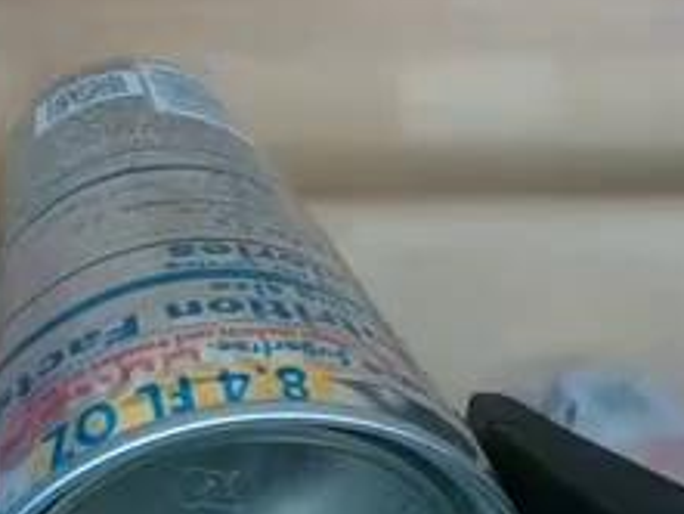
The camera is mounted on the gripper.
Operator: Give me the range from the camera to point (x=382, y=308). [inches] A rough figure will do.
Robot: About 10 inches.
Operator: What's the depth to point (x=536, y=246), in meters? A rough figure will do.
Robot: It's roughly 0.27 meters from the lens.
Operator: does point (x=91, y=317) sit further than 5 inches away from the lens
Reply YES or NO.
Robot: NO.
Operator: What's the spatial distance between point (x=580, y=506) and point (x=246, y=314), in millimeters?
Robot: approx 31 millimeters
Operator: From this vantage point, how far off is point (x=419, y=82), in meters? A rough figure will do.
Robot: I'd estimate 0.29 meters.
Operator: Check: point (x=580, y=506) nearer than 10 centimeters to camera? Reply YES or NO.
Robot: YES.
